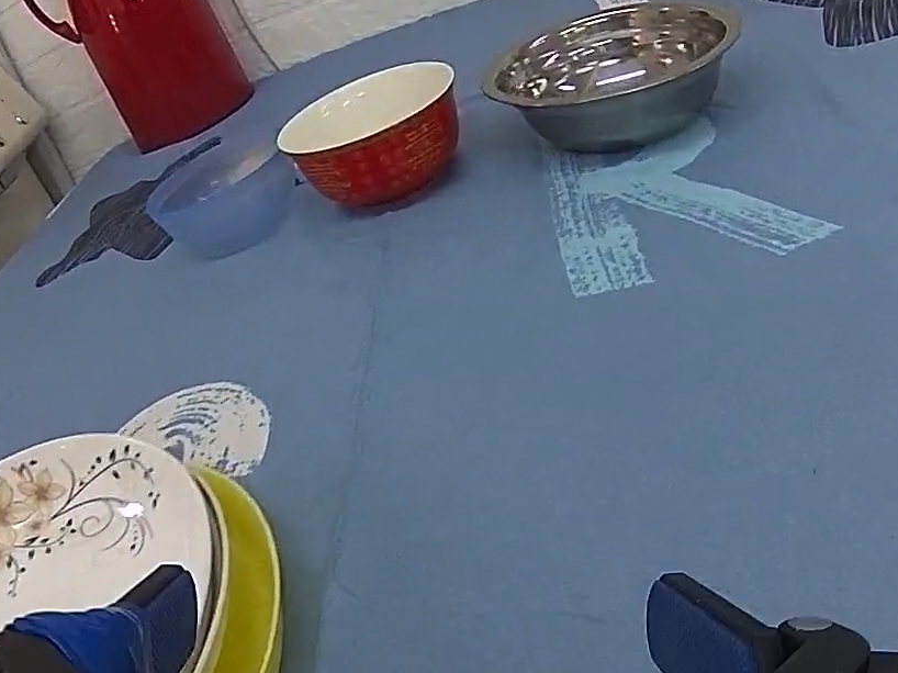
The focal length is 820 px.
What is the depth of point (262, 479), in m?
0.32
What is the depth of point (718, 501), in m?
0.23
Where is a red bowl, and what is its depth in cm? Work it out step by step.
Position in the image: (373, 141)
Edges: (304, 176), (455, 101)
Apparent size = √((455 - 304)² + (176 - 101)²) = 169 px
Physical size ≈ 9.1 cm
Depth = focal length × physical size / apparent size = 820 × 9.1 / 169 = 44.2 cm
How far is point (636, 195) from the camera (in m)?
0.37
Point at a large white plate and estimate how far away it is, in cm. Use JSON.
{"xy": [68, 523], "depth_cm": 30.1}
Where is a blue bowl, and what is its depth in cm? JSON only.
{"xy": [226, 200], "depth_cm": 46.4}
